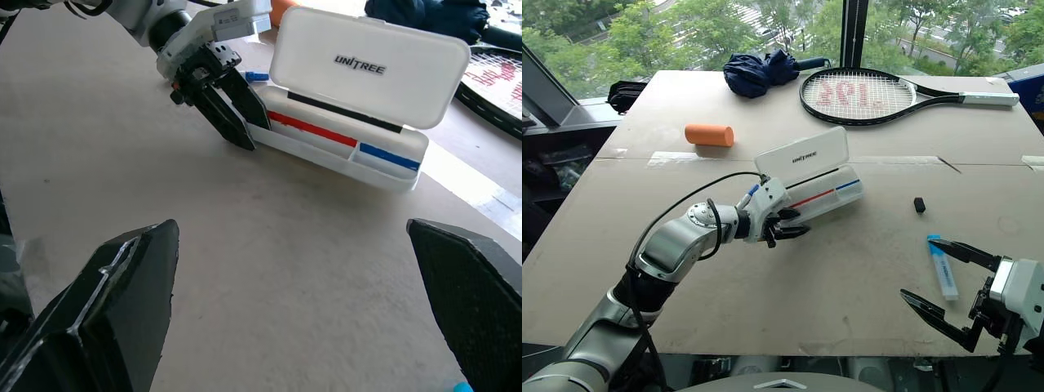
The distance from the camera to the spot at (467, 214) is 0.275 meters.
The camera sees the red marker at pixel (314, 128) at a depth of 0.313 meters.
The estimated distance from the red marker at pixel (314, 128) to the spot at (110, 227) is 0.203 meters.
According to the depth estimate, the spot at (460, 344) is 0.075 meters from the camera.
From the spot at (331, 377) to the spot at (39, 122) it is 0.342 meters.
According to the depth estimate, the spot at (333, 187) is 0.287 meters from the camera.
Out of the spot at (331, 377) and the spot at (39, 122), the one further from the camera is the spot at (39, 122).
